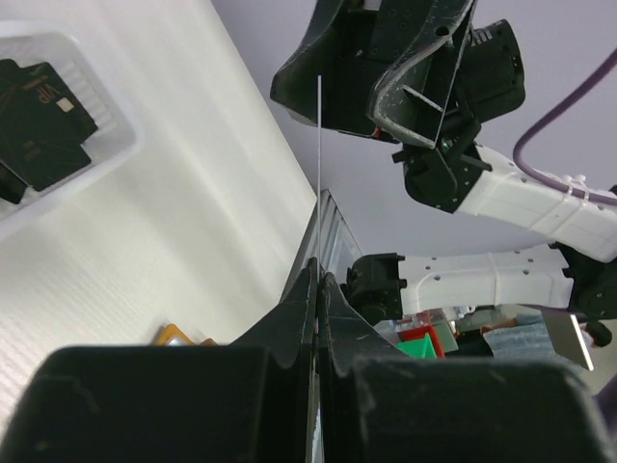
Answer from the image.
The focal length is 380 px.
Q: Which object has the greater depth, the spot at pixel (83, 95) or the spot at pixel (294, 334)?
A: spot at pixel (83, 95)
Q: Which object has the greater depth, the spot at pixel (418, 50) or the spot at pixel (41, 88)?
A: spot at pixel (41, 88)
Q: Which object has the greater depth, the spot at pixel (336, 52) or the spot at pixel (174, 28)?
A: spot at pixel (174, 28)
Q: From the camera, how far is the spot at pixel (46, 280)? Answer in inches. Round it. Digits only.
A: 10
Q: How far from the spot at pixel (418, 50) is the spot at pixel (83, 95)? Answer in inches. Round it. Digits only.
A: 10
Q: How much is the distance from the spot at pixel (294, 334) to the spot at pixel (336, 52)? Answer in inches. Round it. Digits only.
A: 9
